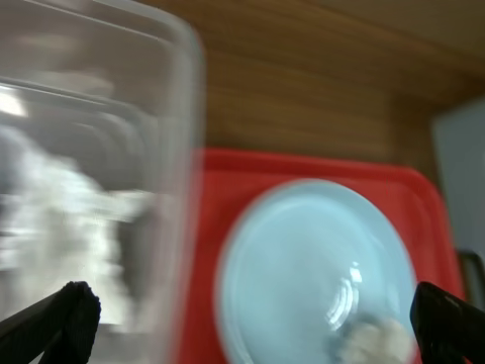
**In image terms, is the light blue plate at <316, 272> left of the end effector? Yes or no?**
no

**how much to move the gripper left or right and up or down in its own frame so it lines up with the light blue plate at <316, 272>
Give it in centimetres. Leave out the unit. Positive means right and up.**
[5.3, -11.9]

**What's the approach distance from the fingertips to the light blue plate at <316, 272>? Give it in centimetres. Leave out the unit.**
14.6

